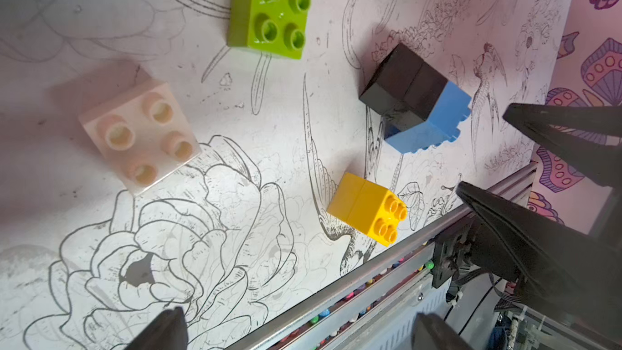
If the square yellow brick seen at x=366, y=205 were slid right in the camera's view with the gripper held still, would the two get closer?
Answer:
no
For an arm entering from the right edge of the camera's view, which of the square yellow brick seen at x=366, y=205 or the lime brick seen at x=269, y=0 is first in line?
Answer:
the square yellow brick
Scanning this photo from top to bottom, which do you reach first, the lime brick seen at x=269, y=0 or the square yellow brick seen at x=366, y=205?
Answer:
the lime brick
A robot reported the square yellow brick seen at x=366, y=205 as the less distant object compared with the lime brick seen at x=269, y=0. Was that report accurate?
Answer:
no
